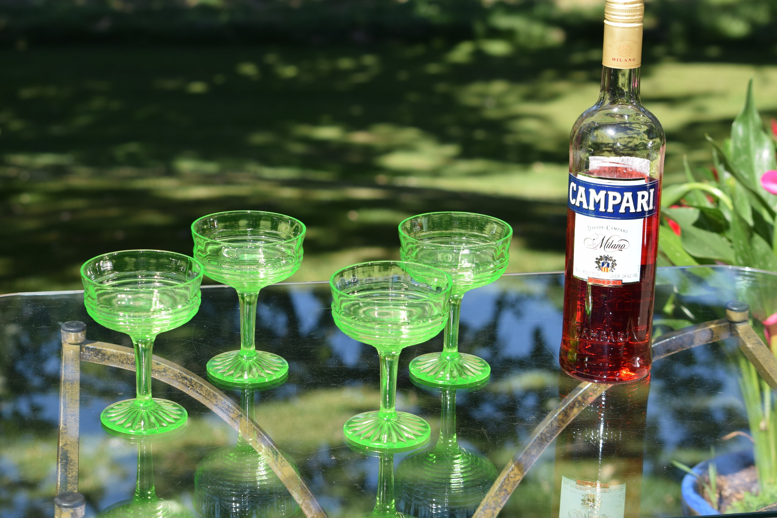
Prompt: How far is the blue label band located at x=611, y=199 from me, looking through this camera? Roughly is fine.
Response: It's about 42 inches away.

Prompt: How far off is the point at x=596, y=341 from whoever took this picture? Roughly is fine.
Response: 45 inches from the camera.

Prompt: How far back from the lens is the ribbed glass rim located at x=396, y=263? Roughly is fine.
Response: That's 43 inches.

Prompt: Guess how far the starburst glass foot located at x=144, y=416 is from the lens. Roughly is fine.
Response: The depth is 43 inches.

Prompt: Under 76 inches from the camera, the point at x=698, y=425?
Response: Yep.

